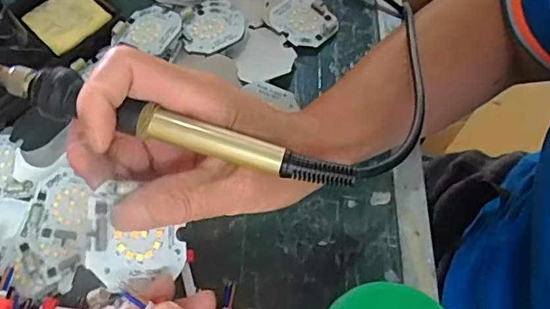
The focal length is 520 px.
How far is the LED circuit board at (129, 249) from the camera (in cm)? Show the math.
Edges: (127, 181), (127, 289)
True size: about 4.8 cm
Size in pixels = 289 - 181 = 108 px
Distance from the camera = focal length * true size / size in pixels = 520 * 4.8 / 108 = 23.1 cm
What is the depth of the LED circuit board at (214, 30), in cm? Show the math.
Edges: (182, 27), (246, 27)
True size: about 4.8 cm
Size in pixels = 246 - 182 = 64 px
Distance from the camera = focal length * true size / size in pixels = 520 * 4.8 / 64 = 39.0 cm
